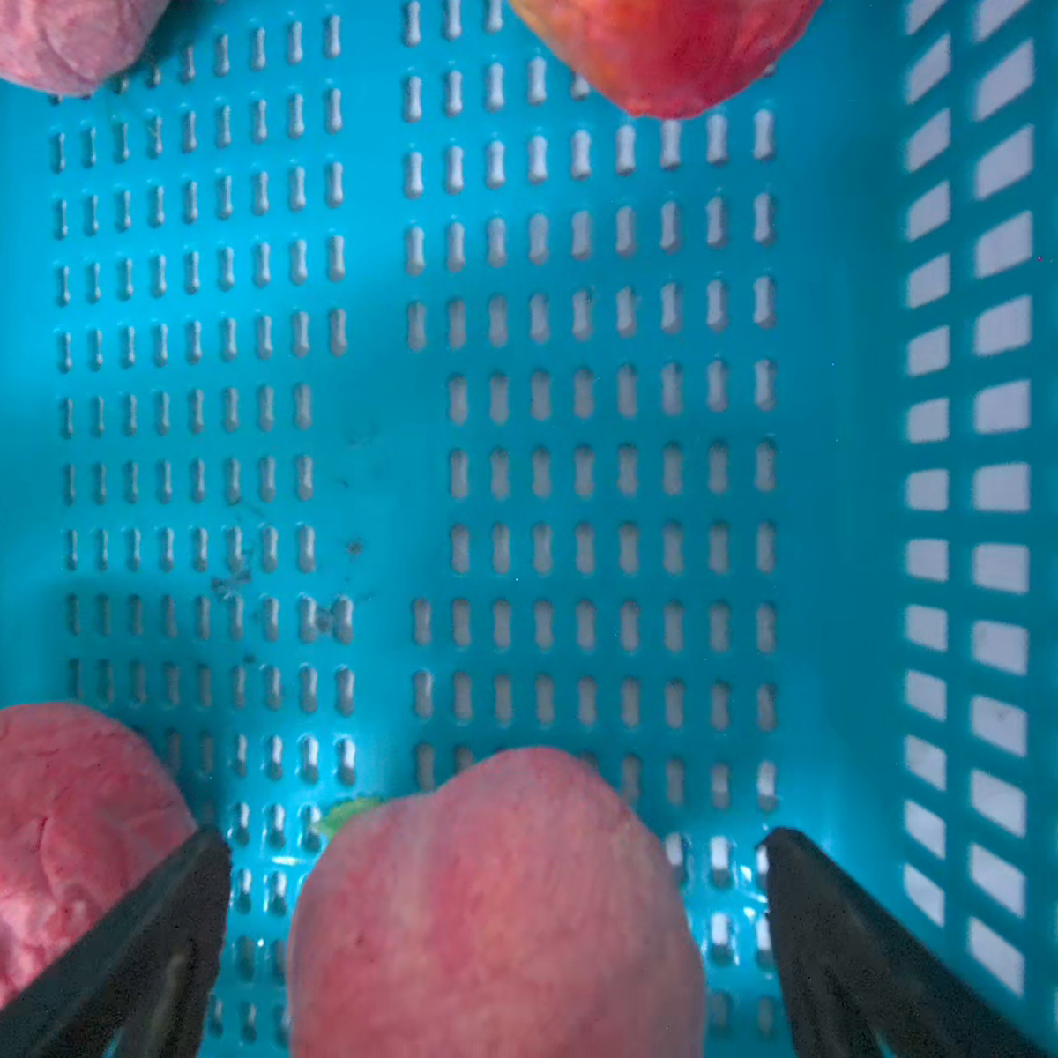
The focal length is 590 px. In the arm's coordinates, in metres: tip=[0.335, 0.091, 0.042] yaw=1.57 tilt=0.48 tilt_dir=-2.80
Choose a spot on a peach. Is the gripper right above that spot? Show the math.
Peach: at (497, 915)
Where the gripper would land: (492, 863)
Offset right in the picture ≈ 0.003 m
Offset up in the picture ≈ 0.000 m
Picture right, in the arm's axes = (cos(yaw), sin(yaw)) = (cos(1.57), sin(1.57)) = (0.001, 1.000)
Picture up, in the arm's axes = (-sin(yaw), cos(yaw)) = (-1.000, 0.001)
Move = offset right × picture right + offset up × picture up = 0.003 × (0.001, 1.000) + 0.000 × (-1.000, 0.001) = (0.000, 0.003) m
Target = tip + move = (0.335, 0.091) + (0.000, 0.003) = (0.335, 0.094) m
Distance to move = √(0.000² + 0.003²) = 0.003 m
Lined up (within 0.02 m)? 0.003 < 0.02, so yes
